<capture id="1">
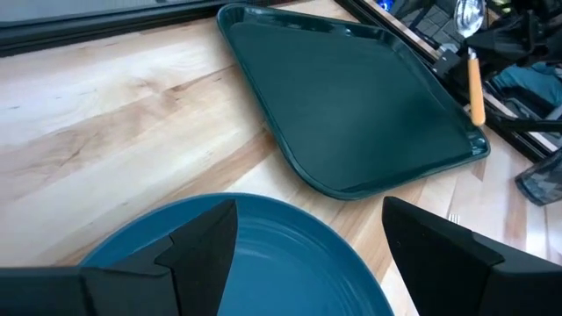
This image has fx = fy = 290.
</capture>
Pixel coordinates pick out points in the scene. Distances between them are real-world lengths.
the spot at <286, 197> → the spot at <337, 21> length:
44.1 cm
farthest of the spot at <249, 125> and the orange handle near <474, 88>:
the orange handle near <474, 88>
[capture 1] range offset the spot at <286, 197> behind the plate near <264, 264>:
5.7 cm
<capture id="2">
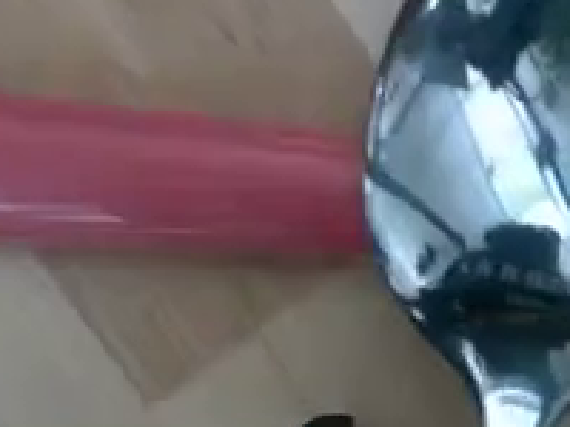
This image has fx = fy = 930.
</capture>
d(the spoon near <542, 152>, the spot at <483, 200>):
0.7 cm
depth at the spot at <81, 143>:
10.4 cm
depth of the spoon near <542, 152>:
8.3 cm
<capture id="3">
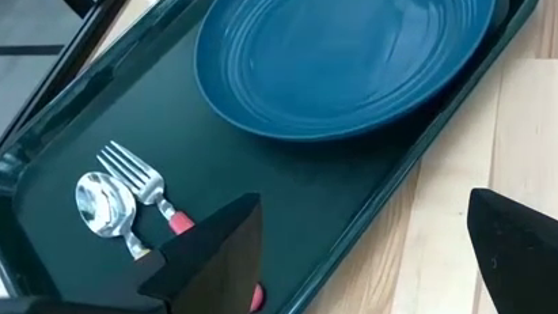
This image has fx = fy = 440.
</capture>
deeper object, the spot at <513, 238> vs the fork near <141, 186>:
the fork near <141, 186>
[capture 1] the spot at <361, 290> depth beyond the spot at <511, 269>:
19.8 cm
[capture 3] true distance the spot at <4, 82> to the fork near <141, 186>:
248.3 cm
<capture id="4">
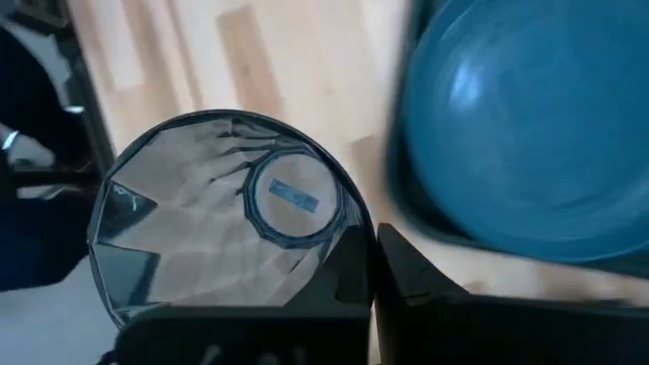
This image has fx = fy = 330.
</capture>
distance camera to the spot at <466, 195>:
27.0 cm
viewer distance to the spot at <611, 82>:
27.0 cm
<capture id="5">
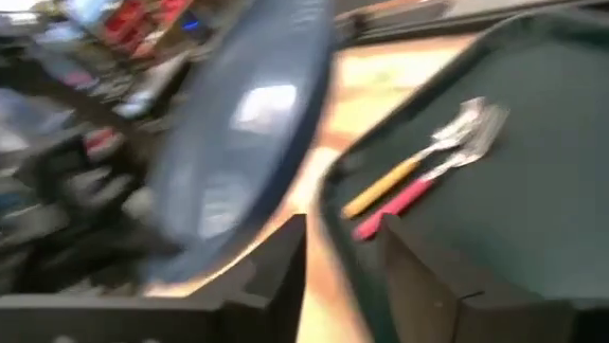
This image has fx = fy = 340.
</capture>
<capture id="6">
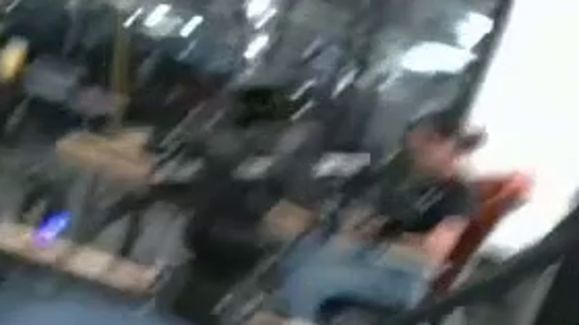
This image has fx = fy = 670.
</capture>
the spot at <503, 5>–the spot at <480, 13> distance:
12.7 cm
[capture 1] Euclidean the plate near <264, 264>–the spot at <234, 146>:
13.2 cm
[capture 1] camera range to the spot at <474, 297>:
6.2 cm
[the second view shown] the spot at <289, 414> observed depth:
10.6 cm
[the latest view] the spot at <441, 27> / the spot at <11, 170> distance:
265.2 cm
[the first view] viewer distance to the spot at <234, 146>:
31.5 cm
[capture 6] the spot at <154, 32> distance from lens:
392.3 cm
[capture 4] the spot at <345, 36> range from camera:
29.8 cm
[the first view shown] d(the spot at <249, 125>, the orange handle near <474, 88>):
33.7 cm
